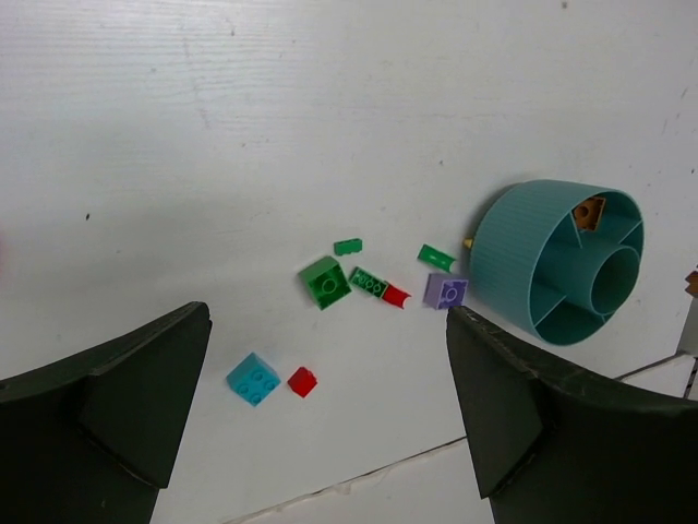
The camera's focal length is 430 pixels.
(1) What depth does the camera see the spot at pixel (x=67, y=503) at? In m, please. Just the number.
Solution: 0.077
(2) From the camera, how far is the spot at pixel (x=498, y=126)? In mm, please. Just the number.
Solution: 407
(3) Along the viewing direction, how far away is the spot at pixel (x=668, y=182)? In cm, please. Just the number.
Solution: 54.9
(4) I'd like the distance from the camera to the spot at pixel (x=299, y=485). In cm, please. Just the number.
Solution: 44.7
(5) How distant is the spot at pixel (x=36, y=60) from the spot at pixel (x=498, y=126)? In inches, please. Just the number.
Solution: 14.4
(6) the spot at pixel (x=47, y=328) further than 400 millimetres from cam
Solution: no
